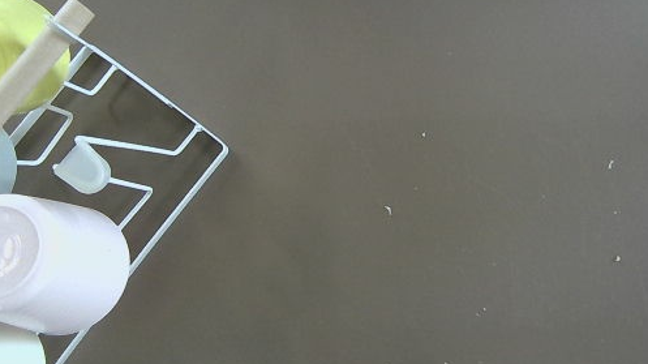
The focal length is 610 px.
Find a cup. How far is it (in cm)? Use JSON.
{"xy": [33, 264], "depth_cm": 28.3}
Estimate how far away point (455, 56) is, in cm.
47.6
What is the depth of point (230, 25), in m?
0.469
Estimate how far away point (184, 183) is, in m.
0.450
